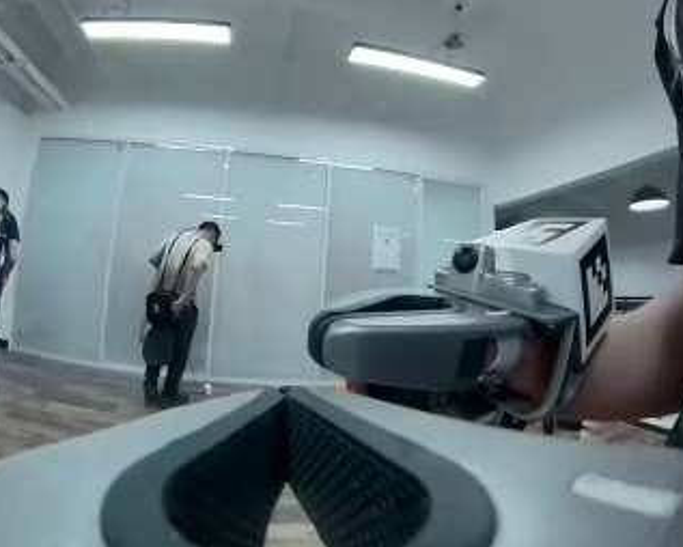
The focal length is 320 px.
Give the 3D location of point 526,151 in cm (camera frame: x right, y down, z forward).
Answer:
(232.3, -142.1, 369.3)

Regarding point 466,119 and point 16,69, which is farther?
point 466,119

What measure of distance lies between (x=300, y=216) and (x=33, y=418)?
9.696ft

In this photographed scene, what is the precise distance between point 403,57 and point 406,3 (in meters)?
0.994

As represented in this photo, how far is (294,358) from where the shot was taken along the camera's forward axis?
336.3cm

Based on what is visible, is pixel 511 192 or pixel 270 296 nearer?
pixel 270 296

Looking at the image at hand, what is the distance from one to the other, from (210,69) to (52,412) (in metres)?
3.751

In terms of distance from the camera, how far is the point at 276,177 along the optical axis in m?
3.351

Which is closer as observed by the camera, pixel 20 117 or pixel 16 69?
pixel 16 69

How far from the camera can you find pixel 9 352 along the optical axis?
2369 millimetres

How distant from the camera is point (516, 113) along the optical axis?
3765mm

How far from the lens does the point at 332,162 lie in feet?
11.608

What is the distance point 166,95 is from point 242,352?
9.825 feet

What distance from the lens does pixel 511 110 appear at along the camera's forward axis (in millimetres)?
3815

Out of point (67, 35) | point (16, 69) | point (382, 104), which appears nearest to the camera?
point (16, 69)

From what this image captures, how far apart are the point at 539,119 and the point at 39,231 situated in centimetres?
584.2

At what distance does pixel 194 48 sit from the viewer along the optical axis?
292.5cm

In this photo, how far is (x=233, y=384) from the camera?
314.9cm

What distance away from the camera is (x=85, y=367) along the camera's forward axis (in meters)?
2.654

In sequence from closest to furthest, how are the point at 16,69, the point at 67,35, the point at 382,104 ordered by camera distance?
the point at 16,69, the point at 67,35, the point at 382,104

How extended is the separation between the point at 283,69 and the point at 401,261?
2.668m

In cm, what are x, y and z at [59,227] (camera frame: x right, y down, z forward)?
(-295.0, -42.8, 260.8)

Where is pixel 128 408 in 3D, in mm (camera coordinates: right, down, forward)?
(-1569, 1084, 2080)
